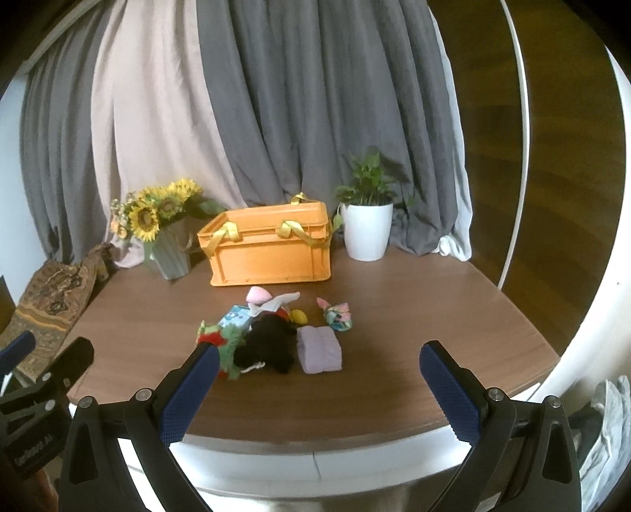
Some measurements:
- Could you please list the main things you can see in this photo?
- Crate, two plants, curtains, small soft items, grippers
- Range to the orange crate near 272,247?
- About 516 millimetres from the camera.
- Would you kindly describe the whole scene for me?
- A brown wood-look surface stands in front of grey and pale curtains, with a patterned cloth at its left side. Towards the back are sunflowers in a metallic container, an orange crate with yellow handles and a green plant in a white pot. A small pile of colourful soft items lies in front of the crate, and dark gripper jaws with blue pads reach in from the bottom.
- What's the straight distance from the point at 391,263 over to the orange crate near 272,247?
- About 310 millimetres.
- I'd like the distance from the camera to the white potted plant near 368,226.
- About 576 millimetres from the camera.
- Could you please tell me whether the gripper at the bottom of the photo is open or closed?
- It is open
